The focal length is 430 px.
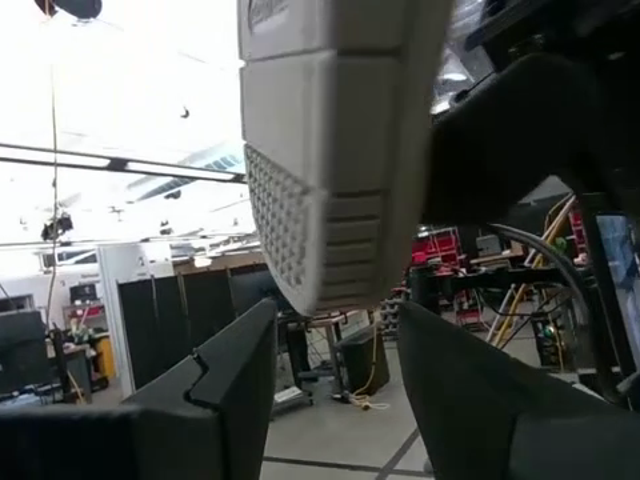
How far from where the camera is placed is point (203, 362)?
2.77 inches

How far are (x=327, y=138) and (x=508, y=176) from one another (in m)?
0.035

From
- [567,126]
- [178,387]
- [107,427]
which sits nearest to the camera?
[107,427]

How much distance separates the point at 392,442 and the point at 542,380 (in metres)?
3.593

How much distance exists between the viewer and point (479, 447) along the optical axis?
0.222 ft

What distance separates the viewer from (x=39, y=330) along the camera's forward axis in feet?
9.074

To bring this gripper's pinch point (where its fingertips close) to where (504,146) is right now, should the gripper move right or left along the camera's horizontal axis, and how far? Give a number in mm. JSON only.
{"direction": "right", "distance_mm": 29}

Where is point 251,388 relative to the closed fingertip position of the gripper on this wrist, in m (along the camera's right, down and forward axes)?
(-0.016, 0.005, -0.037)

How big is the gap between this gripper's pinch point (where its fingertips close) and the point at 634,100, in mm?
97

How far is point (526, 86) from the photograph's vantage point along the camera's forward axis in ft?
0.265

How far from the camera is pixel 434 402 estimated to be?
0.273ft

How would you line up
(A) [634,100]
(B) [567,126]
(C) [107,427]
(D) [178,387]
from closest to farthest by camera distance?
(C) [107,427]
(D) [178,387]
(B) [567,126]
(A) [634,100]

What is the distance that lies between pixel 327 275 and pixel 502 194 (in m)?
0.040

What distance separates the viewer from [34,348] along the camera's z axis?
8.892 ft

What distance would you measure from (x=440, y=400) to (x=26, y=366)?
3.298 m

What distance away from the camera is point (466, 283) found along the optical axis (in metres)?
0.943

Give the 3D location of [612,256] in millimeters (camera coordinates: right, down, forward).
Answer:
(469, 27, 712)

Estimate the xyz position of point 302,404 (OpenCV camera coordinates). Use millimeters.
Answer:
(-194, 1724, 4495)

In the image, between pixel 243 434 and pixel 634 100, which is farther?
pixel 634 100

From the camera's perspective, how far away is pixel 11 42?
2.621 metres

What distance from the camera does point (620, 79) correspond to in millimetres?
115

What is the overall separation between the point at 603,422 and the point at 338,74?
62 mm

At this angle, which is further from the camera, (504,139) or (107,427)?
(504,139)

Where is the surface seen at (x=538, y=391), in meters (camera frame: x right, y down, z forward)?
(0.031, 0.022, 0.063)

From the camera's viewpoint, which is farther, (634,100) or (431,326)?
(634,100)
